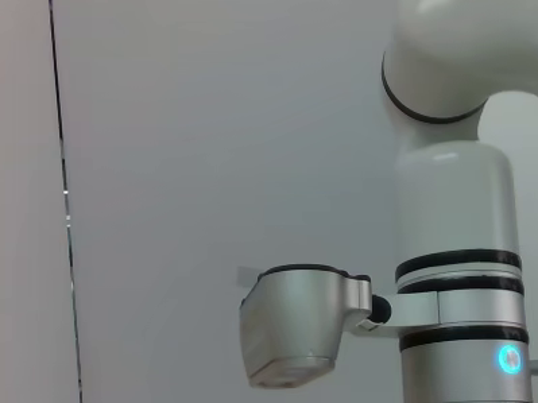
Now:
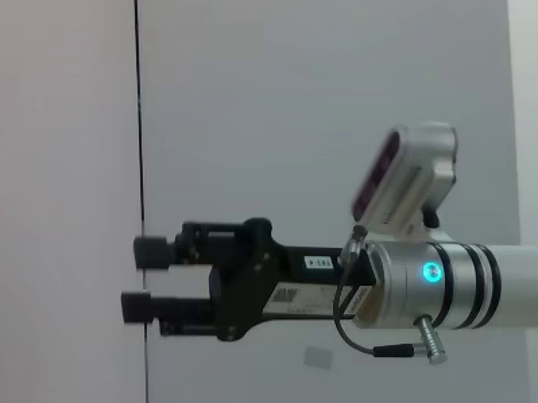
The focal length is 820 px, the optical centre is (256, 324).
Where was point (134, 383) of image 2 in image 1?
[61, 311]
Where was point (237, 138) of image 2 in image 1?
[159, 47]
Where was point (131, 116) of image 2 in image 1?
[43, 25]
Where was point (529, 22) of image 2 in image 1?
out of view
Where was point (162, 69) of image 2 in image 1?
out of view
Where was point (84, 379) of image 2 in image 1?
[6, 308]
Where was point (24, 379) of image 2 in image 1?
out of view
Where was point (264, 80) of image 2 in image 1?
out of view
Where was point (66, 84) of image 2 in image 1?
out of view
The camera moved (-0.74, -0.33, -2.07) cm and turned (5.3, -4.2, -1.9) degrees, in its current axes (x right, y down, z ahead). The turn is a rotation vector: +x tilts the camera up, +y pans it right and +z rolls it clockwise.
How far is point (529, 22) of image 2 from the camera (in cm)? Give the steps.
In image 1: out of view, so can't triangulate
Depth: about 230.6 cm
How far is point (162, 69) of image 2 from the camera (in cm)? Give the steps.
In image 1: out of view, so can't triangulate
Depth: about 92.8 cm
